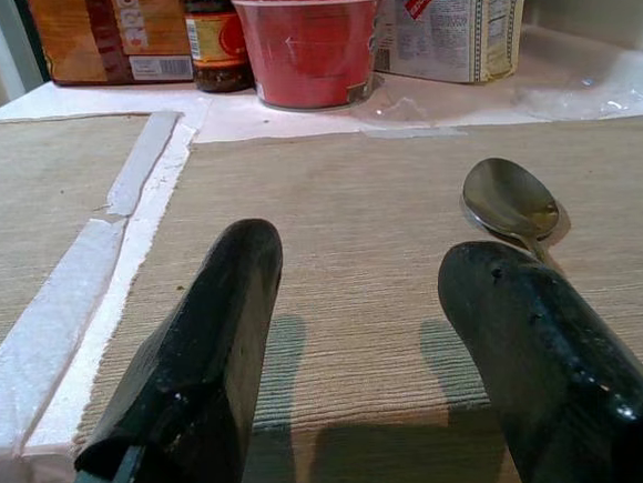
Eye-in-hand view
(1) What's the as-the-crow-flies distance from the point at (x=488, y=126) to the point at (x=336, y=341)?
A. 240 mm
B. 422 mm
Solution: A.
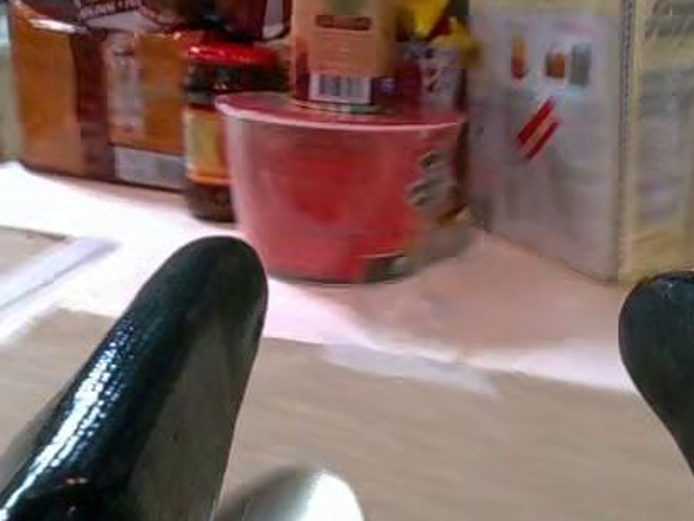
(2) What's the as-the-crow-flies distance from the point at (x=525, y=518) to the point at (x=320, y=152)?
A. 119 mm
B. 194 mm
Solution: B.
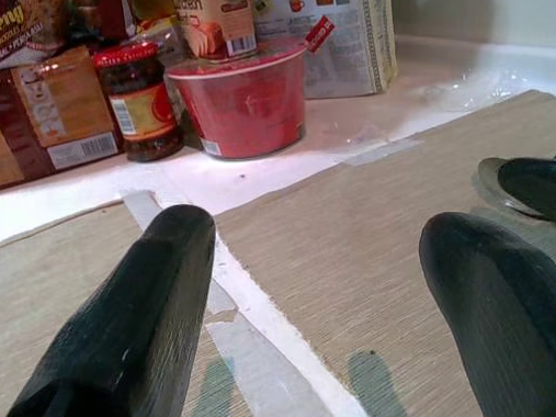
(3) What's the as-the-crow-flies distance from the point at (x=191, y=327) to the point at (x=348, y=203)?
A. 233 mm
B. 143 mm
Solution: A.
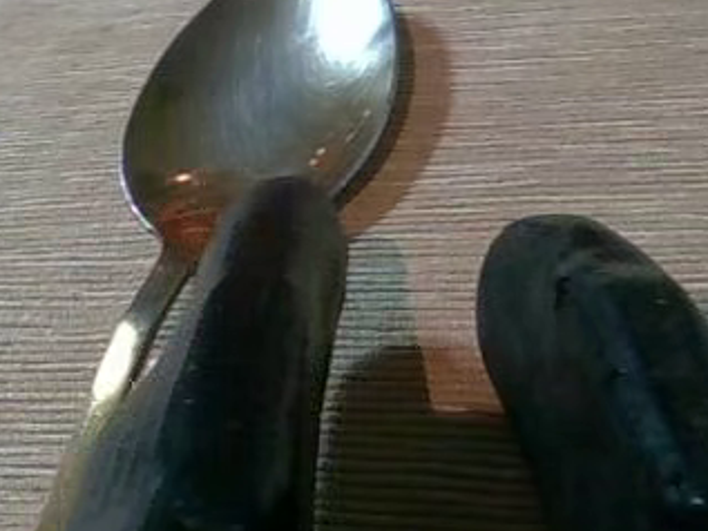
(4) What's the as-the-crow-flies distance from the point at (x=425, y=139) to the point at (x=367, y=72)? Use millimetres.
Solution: 14 mm
